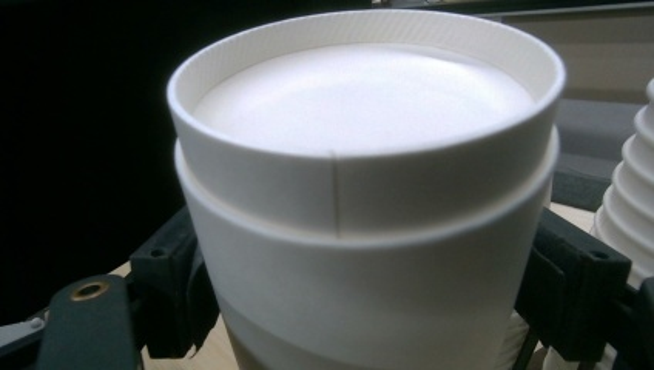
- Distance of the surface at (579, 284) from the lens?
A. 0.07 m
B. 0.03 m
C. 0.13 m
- A. 0.07 m
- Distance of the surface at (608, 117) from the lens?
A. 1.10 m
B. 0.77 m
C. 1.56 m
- C. 1.56 m
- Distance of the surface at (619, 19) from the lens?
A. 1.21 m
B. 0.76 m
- A. 1.21 m
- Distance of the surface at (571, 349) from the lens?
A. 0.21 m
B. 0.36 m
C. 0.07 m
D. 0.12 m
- C. 0.07 m
